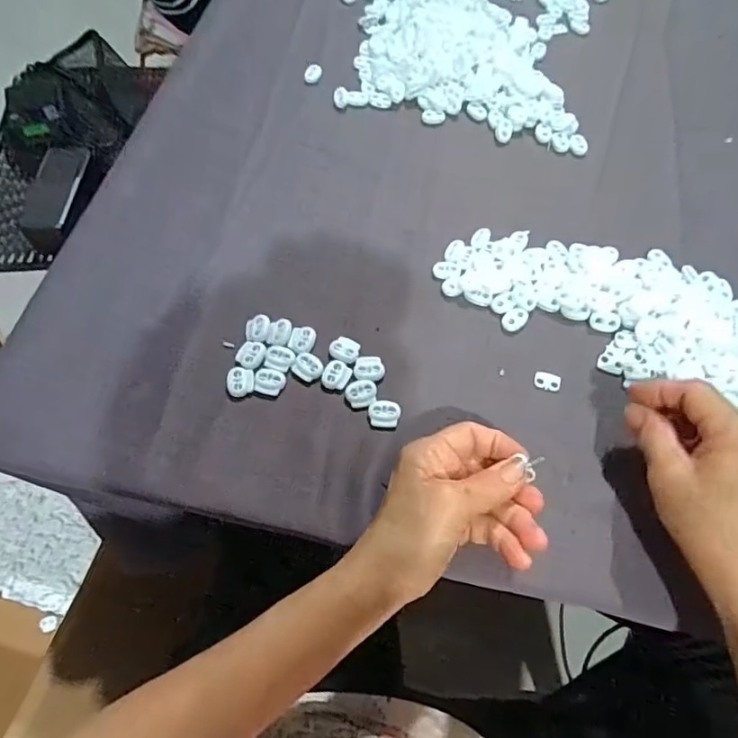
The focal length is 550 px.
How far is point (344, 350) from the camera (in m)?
0.396
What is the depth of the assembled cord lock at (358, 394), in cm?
38.6
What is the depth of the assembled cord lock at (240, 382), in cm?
38.5
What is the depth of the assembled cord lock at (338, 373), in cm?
39.1
